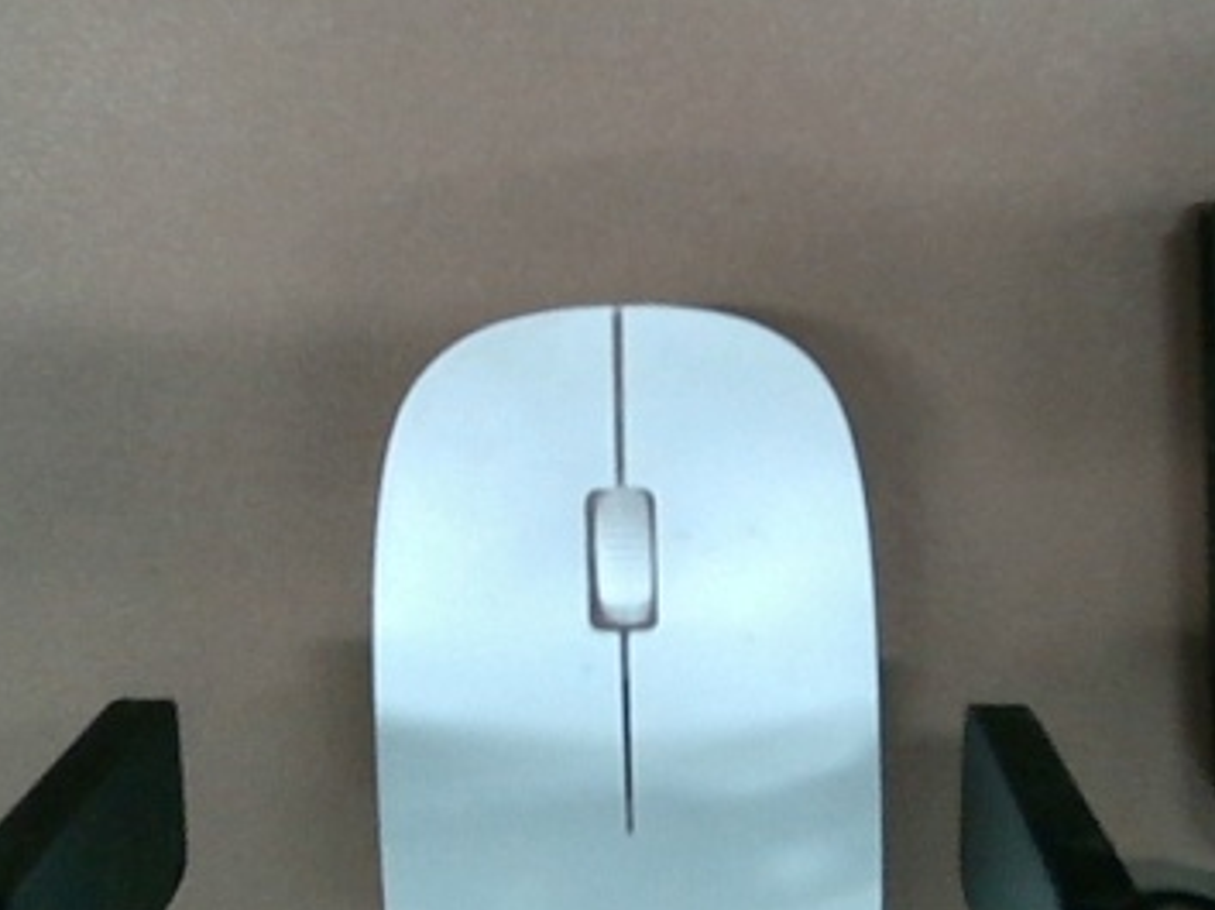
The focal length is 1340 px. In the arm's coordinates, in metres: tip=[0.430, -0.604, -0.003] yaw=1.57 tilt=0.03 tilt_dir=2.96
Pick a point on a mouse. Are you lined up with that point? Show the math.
Mouse: at (626, 650)
Spot straight below the gripper: (572, 782)
Offset right in the picture ≈ 0.007 m
Offset up in the picture ≈ 0.023 m
Picture right, in the arm's axes = (cos(yaw), sin(yaw)) = (cos(1.57), sin(1.57)) = (0.001, 1.000)
Picture up, in the arm's axes = (-sin(yaw), cos(yaw)) = (-1.000, 0.001)
Move = offset right × picture right + offset up × picture up = 0.007 × (0.001, 1.000) + 0.023 × (-1.000, 0.001) = (-0.023, 0.007) m
Goal = tip + move = (0.430, -0.604) + (-0.023, 0.007) = (0.407, -0.597) m
Distance to move = √((-0.023)² + 0.007²) = 0.024 m
Lined up (within 0.02 m)? 0.024 ≥ 0.02, so no
